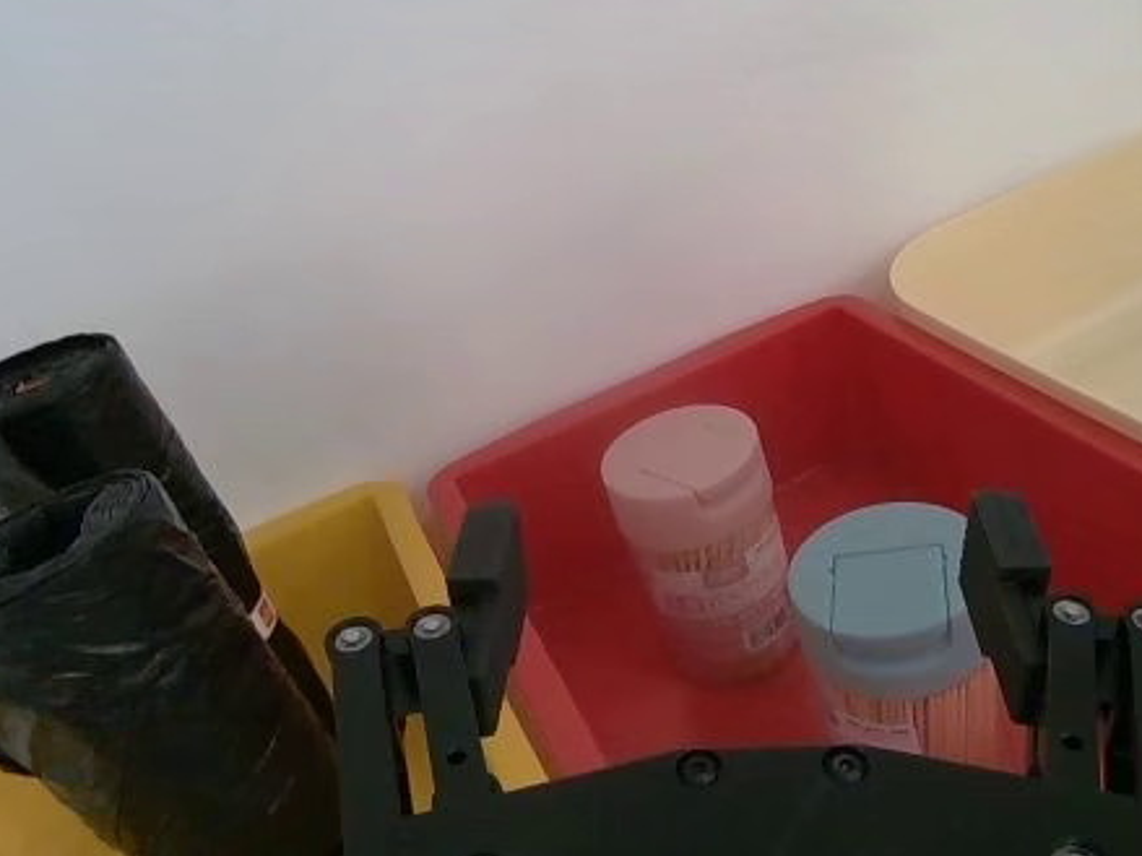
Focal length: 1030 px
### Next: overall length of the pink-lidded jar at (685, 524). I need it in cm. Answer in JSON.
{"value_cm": 8.9}

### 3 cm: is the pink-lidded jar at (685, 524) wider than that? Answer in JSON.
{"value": true}

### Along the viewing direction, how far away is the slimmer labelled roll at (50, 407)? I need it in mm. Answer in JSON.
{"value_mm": 249}

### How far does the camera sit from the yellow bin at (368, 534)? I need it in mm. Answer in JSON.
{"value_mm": 364}

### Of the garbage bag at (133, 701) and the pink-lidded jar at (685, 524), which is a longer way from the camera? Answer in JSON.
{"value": "pink-lidded jar"}

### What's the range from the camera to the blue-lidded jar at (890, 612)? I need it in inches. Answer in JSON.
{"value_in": 9.3}

